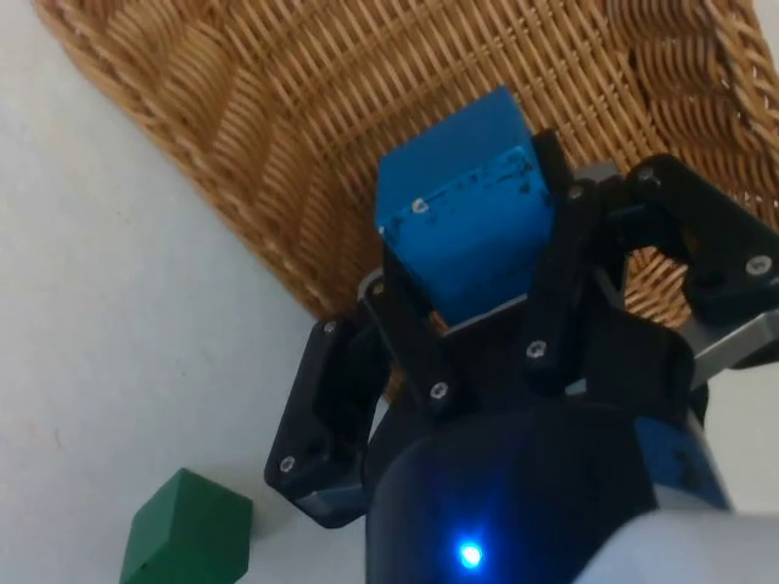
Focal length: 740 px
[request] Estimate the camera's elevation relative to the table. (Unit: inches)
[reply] 11.9
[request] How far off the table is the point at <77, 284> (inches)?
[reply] 0.0
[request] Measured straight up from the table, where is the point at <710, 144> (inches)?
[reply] 1.1
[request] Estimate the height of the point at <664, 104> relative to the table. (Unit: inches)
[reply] 0.6
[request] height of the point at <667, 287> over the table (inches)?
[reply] 1.1
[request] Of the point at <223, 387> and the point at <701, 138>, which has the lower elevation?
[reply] point at <223, 387>
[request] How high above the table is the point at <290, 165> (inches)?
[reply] 1.1
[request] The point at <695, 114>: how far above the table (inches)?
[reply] 1.2
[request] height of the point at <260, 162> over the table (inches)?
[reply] 1.6
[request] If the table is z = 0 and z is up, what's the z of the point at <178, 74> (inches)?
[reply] 1.8
